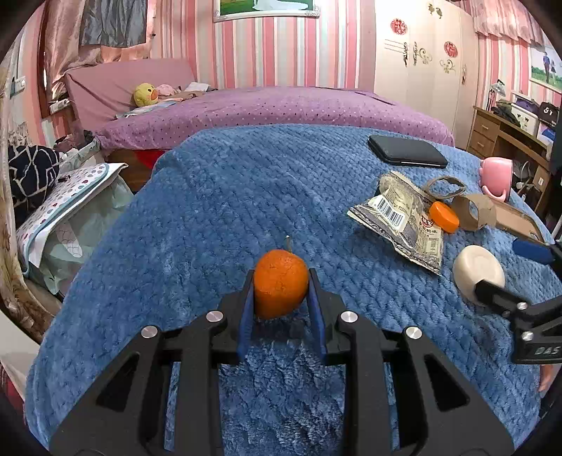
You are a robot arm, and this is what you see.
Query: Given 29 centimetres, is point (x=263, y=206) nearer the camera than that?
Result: yes
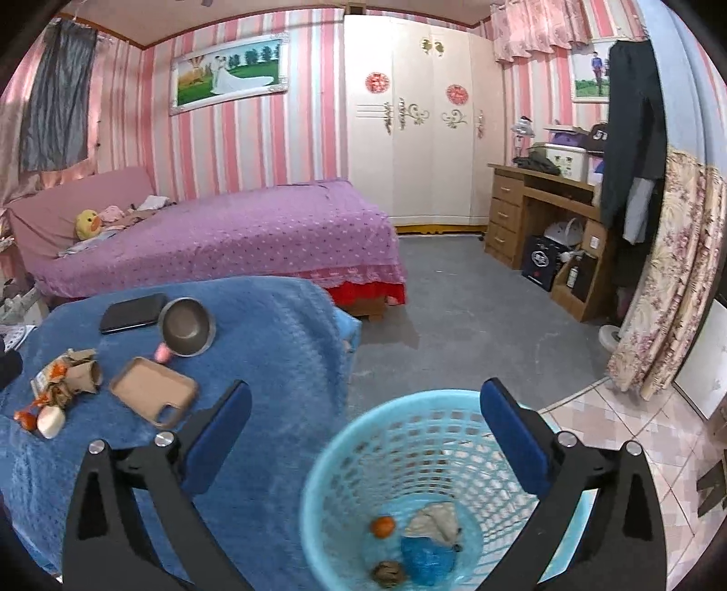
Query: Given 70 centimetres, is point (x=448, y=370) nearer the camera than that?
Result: no
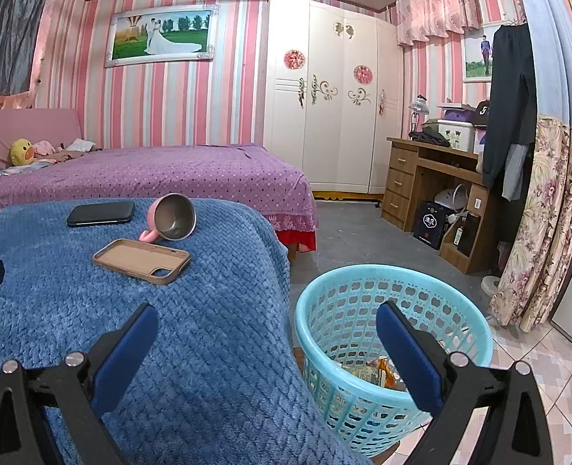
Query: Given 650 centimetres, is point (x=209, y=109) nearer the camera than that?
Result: yes
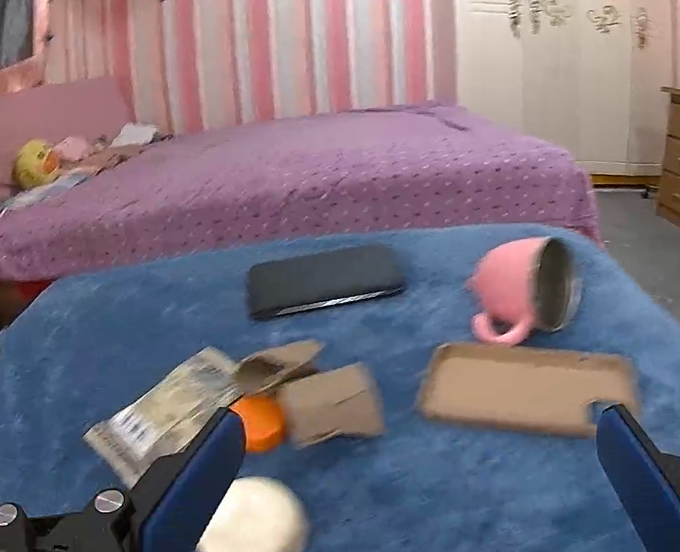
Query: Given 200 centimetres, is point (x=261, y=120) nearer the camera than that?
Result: no
